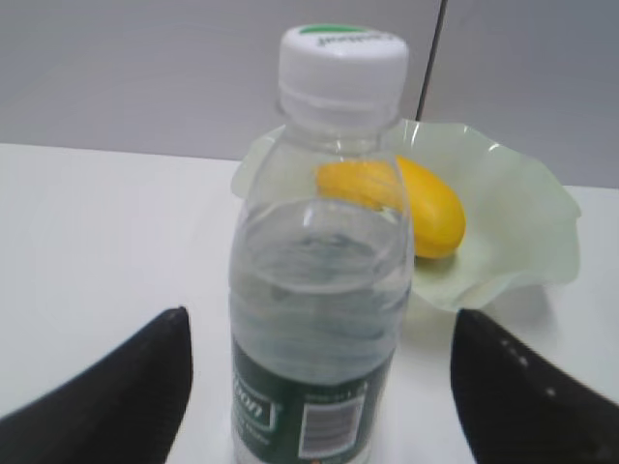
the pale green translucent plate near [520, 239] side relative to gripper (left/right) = right
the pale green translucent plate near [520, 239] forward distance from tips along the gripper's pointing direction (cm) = 17.6
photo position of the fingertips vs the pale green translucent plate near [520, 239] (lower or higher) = lower
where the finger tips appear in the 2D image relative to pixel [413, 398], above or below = above
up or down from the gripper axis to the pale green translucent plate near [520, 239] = down
